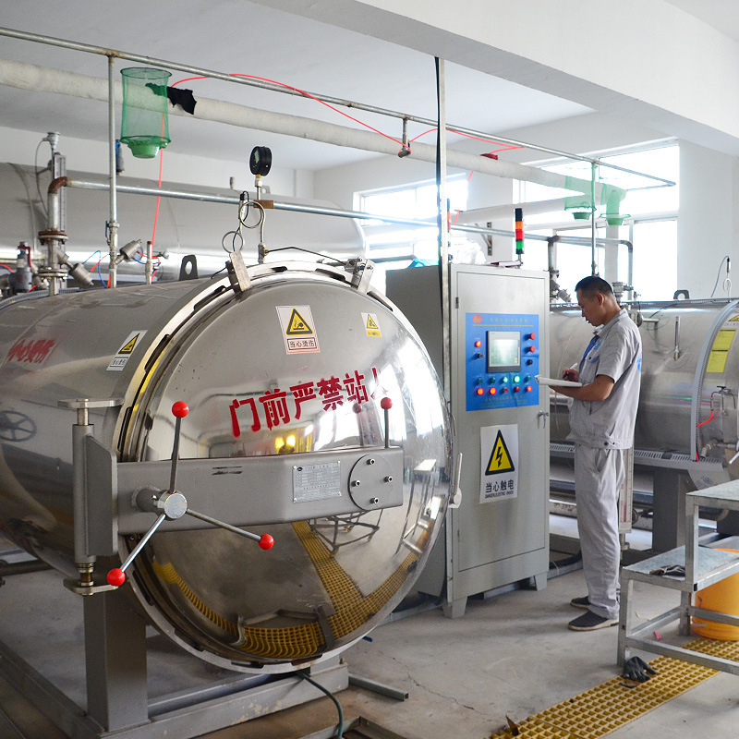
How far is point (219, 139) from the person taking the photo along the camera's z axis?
314 inches

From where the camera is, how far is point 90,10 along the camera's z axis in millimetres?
4898

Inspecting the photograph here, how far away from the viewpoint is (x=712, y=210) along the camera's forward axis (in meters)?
6.22

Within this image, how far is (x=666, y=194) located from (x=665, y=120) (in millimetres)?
2597

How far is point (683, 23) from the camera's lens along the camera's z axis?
4.24 meters

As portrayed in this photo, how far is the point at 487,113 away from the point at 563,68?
388 cm

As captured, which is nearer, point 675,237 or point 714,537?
point 714,537

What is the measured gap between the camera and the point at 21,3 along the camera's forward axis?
4781 millimetres

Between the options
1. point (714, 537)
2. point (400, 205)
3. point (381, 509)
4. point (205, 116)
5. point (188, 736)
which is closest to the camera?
point (381, 509)

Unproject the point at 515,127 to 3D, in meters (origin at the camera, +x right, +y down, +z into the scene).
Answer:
(1.41, -2.34, 7.71)

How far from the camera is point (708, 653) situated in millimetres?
2764

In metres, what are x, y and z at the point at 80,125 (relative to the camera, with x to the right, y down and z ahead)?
(-2.67, -2.26, 7.41)

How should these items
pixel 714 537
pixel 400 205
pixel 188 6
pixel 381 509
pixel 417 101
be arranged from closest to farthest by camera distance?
pixel 381 509 → pixel 714 537 → pixel 188 6 → pixel 417 101 → pixel 400 205

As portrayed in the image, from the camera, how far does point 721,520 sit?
3.83 m

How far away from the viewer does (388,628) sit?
299cm

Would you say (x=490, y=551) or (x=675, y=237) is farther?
(x=675, y=237)

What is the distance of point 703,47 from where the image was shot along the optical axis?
442 centimetres

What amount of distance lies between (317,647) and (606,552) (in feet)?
5.36

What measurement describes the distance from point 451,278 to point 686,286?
4.01m

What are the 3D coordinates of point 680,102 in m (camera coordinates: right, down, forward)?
(1.63, -1.40, 4.19)

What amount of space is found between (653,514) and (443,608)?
1.33 meters

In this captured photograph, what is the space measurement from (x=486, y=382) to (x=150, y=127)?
158 centimetres

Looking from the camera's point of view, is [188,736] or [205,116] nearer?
[188,736]
